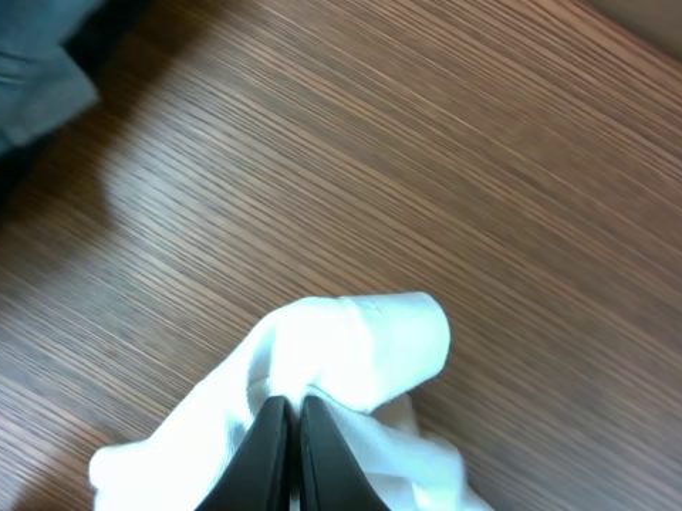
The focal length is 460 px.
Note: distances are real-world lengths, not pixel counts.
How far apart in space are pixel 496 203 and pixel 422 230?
0.031m

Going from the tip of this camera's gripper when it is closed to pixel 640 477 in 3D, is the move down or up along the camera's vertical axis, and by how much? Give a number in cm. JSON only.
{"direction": "down", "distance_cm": 5.1}

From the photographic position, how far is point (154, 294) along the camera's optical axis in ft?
0.567

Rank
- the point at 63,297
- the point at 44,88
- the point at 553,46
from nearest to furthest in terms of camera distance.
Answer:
the point at 44,88 → the point at 63,297 → the point at 553,46

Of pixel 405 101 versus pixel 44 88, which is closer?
pixel 44 88

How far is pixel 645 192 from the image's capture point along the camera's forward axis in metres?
0.191

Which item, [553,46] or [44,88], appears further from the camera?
[553,46]

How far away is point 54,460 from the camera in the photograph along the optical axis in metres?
0.166

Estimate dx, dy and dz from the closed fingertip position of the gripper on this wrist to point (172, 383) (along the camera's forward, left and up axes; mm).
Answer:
(77, 55, -15)

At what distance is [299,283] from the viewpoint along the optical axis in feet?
0.583

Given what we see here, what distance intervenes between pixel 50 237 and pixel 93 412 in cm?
7.0

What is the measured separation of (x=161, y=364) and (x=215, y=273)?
4.1cm

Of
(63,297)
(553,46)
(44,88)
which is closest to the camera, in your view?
(44,88)

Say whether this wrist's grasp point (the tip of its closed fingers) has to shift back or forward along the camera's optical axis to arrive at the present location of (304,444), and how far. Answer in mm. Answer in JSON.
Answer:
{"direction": "back", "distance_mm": 21}

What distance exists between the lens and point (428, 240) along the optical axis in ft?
0.600

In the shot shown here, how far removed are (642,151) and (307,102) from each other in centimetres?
13.4

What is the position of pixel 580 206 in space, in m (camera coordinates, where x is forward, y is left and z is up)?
(0.189, -0.093, 0.019)

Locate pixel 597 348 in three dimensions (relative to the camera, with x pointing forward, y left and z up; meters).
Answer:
(0.186, -0.099, -0.036)

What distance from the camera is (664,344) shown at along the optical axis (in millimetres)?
189

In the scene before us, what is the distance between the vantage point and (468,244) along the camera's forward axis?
18.4 cm

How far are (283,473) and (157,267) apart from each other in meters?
0.125

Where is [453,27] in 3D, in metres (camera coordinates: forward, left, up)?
(0.189, -0.045, 0.091)

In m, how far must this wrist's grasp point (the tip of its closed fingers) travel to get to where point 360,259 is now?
0.093

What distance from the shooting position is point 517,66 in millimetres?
190

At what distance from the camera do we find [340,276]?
179 mm

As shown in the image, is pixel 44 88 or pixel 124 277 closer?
pixel 44 88

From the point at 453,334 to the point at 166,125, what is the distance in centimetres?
13.9
